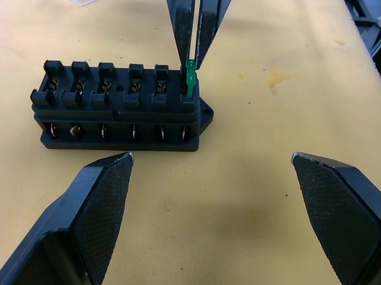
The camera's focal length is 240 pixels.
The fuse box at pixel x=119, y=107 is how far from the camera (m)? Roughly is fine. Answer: 0.12m
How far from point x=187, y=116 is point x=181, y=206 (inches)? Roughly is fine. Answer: 2in
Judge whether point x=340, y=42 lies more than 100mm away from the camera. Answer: yep
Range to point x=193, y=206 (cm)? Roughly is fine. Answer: 12cm
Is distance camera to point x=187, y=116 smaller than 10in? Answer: yep
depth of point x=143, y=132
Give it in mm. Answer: 130mm
